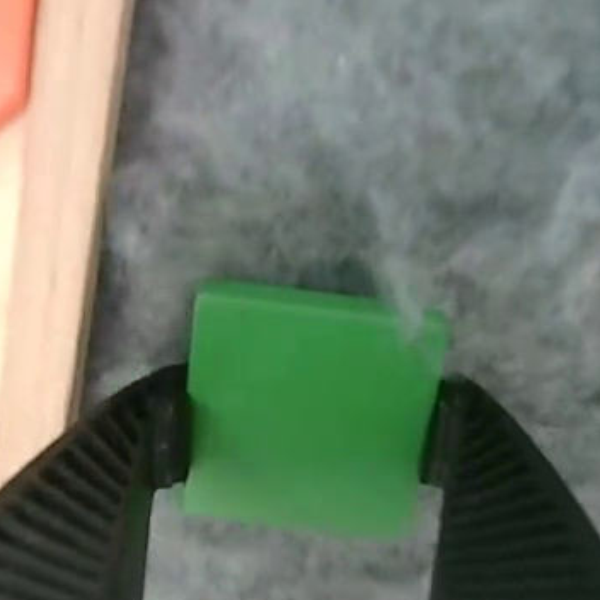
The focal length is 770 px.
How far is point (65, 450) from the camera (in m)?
0.100
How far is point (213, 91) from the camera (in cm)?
11.0
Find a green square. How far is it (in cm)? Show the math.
Location: (311, 389)
Opposite edges: (192, 395), (425, 426)
Apparent size = √((425 − 192)² + (426 − 395)²) = 235 px
Real size ≈ 3.5 cm
Distance = focal length × real size / apparent size = 770 × 3.5 / 235 = 11.5 cm
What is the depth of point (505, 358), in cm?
12.1
